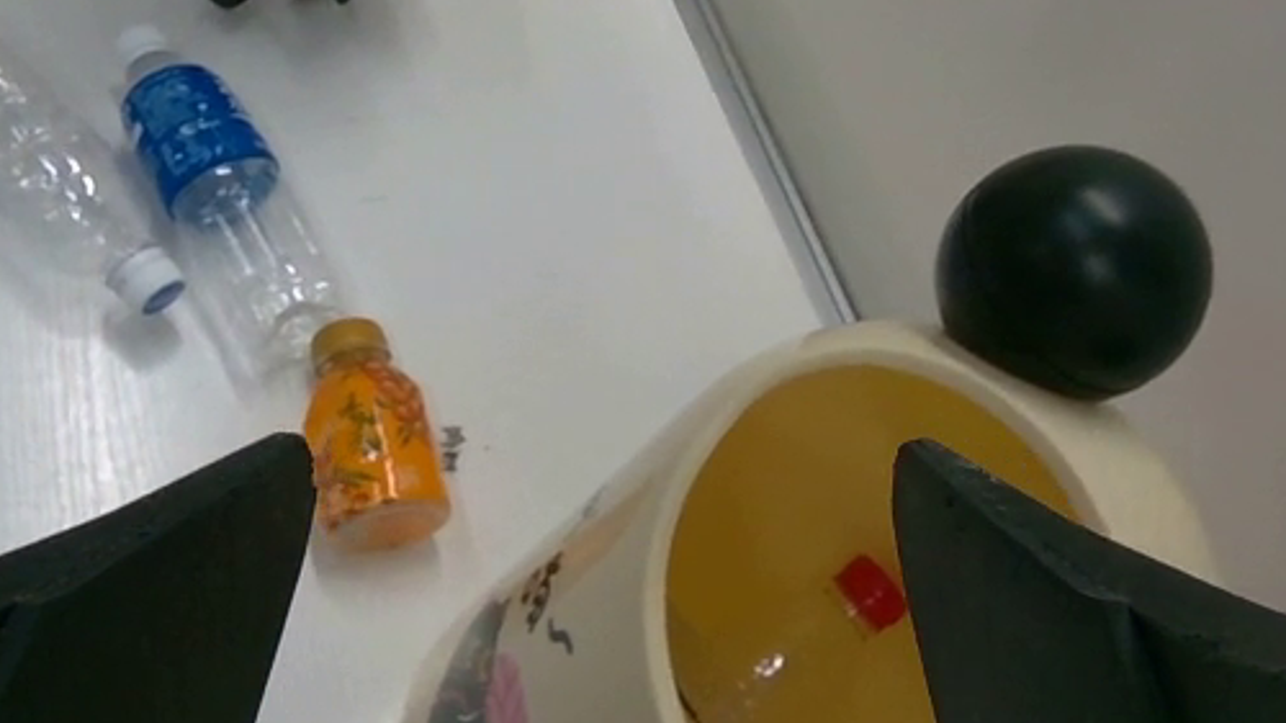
Lengthwise, the plastic bottle at (263, 276) comes in at around 8 inches.
The glossy black ball measures 3 inches across.
The true width of the plastic bottle at (263, 276) is 2 inches.
